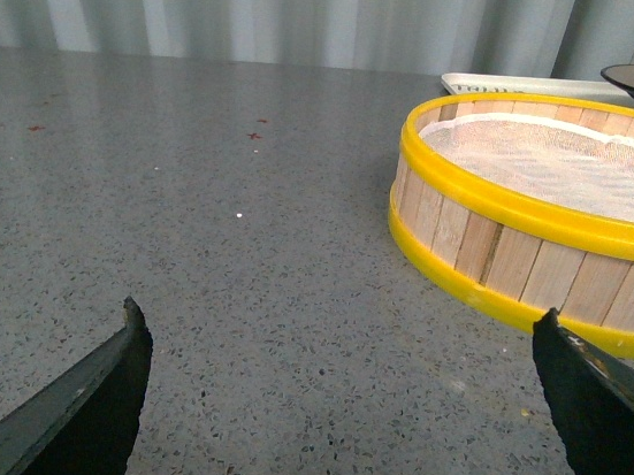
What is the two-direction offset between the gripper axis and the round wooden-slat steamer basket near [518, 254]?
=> right by 0.097 m; down by 0.046 m
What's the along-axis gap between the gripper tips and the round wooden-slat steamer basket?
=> 0.108 m
